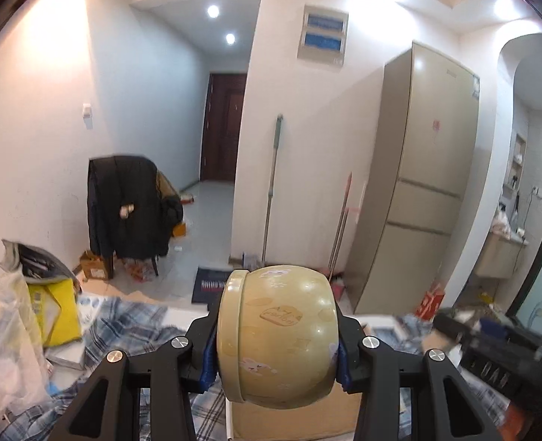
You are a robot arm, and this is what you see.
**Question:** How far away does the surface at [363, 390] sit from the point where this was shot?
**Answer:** Around 5.7 centimeters

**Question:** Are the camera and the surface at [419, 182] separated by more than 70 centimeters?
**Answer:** Yes

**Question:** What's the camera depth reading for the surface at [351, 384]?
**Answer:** Around 5.7 centimeters

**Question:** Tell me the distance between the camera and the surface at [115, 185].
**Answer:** Around 111.2 centimeters

